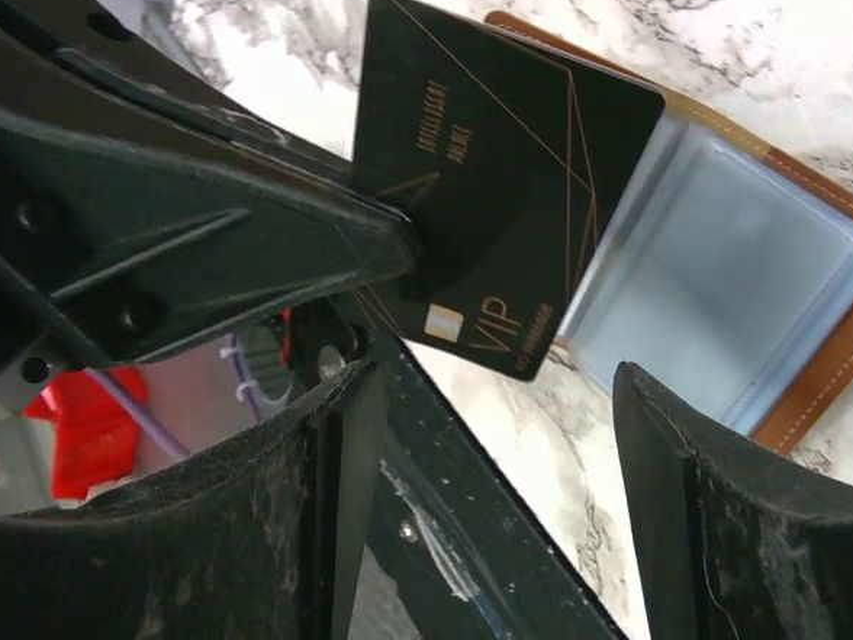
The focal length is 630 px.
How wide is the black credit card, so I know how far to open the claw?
5.3 cm.

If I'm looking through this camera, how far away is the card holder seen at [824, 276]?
17.3 cm.

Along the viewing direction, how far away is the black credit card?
11.7 cm.

